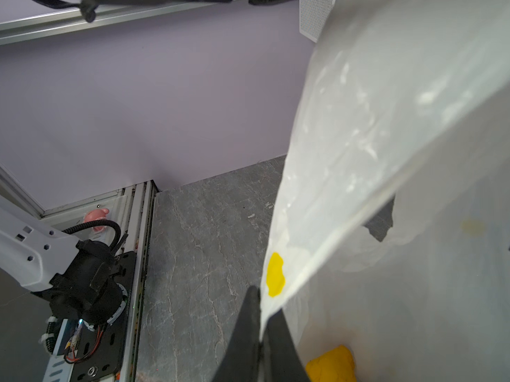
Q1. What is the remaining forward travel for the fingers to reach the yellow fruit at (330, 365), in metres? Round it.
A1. Approx. 0.10 metres.

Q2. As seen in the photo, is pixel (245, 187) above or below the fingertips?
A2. Above.

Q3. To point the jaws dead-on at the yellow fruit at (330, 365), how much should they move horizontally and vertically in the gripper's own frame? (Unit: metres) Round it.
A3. 0.10 metres right, 0.28 metres down.

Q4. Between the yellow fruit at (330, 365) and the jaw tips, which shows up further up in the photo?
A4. The jaw tips.

